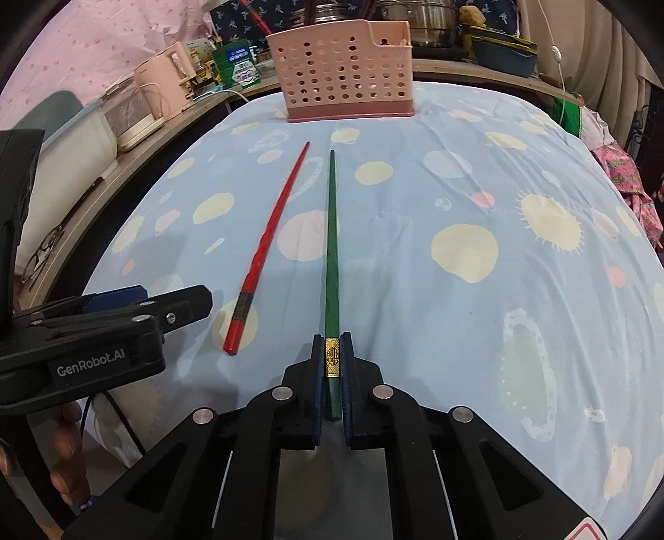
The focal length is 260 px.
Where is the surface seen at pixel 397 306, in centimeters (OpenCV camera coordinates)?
(3.4, 1.4, 13.3)

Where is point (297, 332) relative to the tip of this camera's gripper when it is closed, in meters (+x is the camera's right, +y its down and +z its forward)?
(-0.020, -0.008, 0.006)

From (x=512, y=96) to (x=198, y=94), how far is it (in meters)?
1.045

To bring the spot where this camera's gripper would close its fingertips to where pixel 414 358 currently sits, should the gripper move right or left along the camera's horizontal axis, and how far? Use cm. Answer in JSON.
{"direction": "right", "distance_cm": 3.8}

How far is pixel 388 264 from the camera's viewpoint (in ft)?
0.491

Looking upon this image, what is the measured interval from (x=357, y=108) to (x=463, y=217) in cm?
23.4

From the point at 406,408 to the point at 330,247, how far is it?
0.114 m

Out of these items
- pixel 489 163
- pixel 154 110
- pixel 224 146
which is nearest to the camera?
pixel 489 163

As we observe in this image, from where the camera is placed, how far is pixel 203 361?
13.4 cm

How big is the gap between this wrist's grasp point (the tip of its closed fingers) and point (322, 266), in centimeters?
5.4

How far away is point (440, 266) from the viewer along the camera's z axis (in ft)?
0.466

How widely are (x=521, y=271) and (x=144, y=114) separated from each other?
0.868 metres

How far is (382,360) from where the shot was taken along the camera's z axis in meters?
0.118

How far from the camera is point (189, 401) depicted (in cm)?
11.9

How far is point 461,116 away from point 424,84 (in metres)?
0.213

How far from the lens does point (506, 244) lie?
0.142m

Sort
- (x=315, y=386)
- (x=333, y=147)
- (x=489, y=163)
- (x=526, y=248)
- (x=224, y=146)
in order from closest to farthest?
(x=315, y=386)
(x=526, y=248)
(x=489, y=163)
(x=333, y=147)
(x=224, y=146)

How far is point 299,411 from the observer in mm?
71

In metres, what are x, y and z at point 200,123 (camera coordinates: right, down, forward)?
(-0.346, -0.404, 0.511)

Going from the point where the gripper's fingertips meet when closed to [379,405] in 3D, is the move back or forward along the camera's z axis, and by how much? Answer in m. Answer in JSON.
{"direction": "back", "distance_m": 0.060}

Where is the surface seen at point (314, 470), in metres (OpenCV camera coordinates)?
(-0.009, 0.086, 0.092)

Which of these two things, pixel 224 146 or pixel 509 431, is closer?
pixel 509 431

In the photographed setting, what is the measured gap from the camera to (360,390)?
7.7cm

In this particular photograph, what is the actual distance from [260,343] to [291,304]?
0.093 ft

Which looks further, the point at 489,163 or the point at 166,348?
the point at 489,163

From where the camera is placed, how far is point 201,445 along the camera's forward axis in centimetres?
5.0
